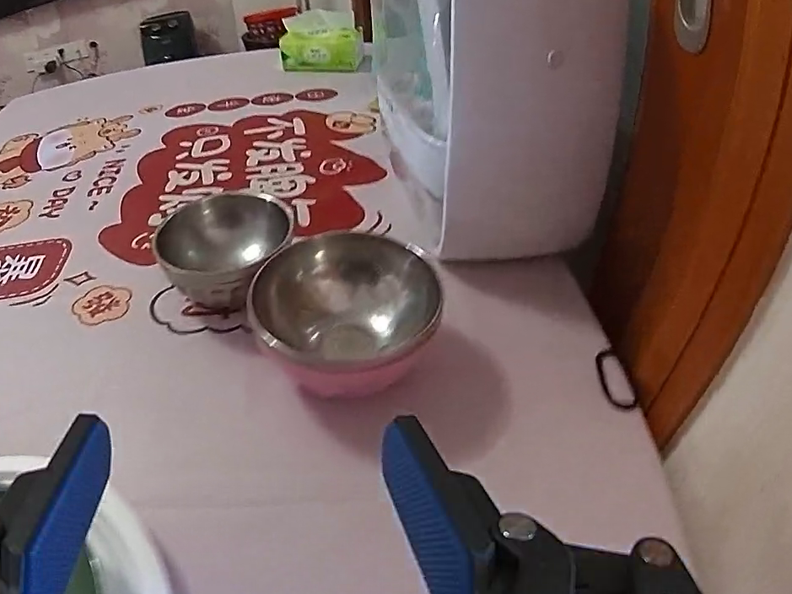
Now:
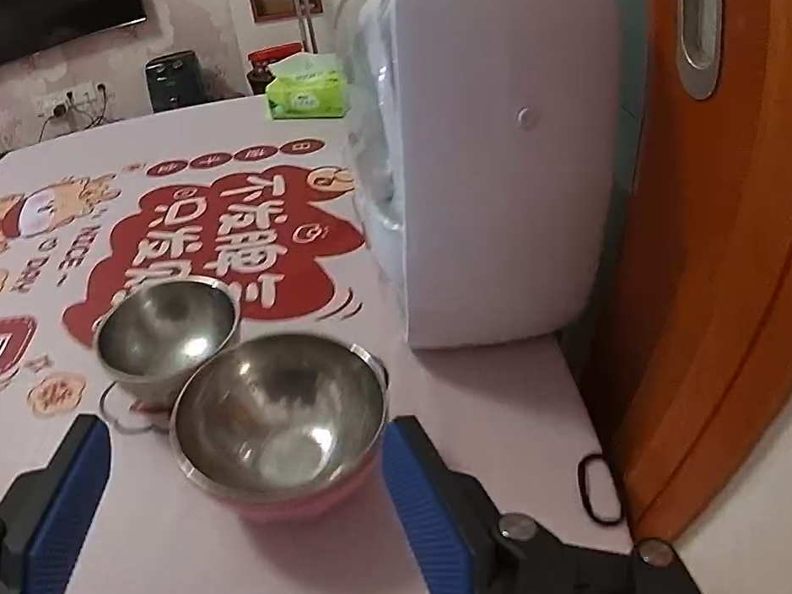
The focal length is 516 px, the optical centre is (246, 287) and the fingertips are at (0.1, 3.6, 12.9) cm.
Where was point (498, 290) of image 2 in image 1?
[524, 210]
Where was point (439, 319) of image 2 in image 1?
[472, 233]
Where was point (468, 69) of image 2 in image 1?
[511, 16]
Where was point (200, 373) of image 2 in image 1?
[270, 263]
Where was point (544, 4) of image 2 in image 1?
out of view
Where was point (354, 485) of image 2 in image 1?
[413, 361]
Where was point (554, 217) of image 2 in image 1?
[572, 146]
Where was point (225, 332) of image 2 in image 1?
[279, 238]
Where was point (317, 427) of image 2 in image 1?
[378, 312]
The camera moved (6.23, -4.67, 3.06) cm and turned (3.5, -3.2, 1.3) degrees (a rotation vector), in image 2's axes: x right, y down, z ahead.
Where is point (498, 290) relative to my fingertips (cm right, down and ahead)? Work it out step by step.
In image 1: (524, 210)
Lens distortion: too large to triangulate
Depth ≈ 30.3 cm
Right of the camera ≈ 16.2 cm
Down from the camera ≈ 0.2 cm
From the fingertips = (right, down, depth) - fingertips = (16.2, 0.2, 30.3) - (0.1, 3.6, 12.9) = (16.1, -3.4, 17.4) cm
Between the fingers? no
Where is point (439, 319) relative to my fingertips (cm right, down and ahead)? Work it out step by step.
In image 1: (472, 233)
Lens distortion: too large to triangulate
Depth ≈ 32.4 cm
Right of the camera ≈ 12.7 cm
Down from the camera ≈ 2.1 cm
From the fingertips = (right, down, depth) - fingertips = (12.7, 2.1, 32.4) - (0.1, 3.6, 12.9) = (12.6, -1.5, 19.5) cm
Between the fingers? no
